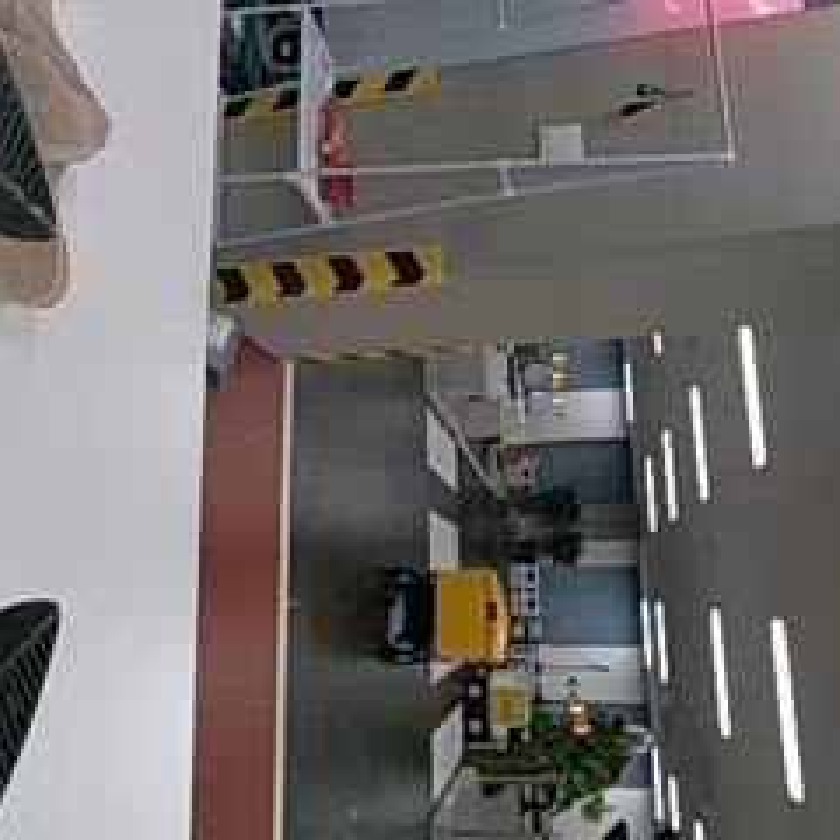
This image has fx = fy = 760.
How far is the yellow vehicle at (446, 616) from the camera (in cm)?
481.5
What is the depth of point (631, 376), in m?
12.07
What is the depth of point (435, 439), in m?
7.42
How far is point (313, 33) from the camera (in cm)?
220.3
